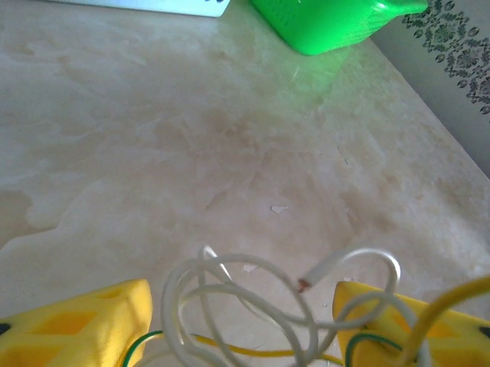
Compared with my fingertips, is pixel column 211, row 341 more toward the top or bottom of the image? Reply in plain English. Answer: Pixel column 211, row 341 is nearer the bottom of the image than the fingertips.
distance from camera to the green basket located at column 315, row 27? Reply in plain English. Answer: From the lens, the green basket is about 31.2 cm away.
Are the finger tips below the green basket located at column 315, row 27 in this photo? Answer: Yes.
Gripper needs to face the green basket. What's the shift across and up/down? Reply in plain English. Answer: For the TCP to aim directly at the green basket, the required in-plane correction is 7.6 cm to the right and 8.4 cm up.
